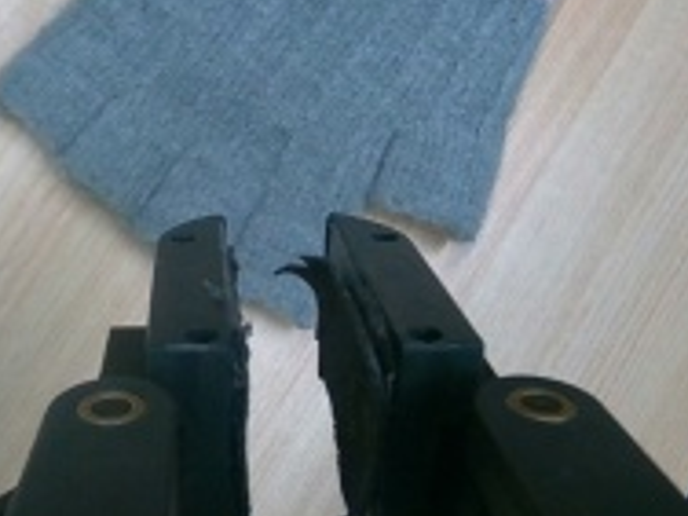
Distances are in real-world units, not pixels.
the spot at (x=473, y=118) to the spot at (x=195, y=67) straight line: 0.073 meters
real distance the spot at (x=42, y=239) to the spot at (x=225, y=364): 0.111 meters
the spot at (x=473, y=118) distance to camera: 0.214 meters
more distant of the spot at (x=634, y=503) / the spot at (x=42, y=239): the spot at (x=42, y=239)
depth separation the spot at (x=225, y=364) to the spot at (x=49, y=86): 0.097 meters
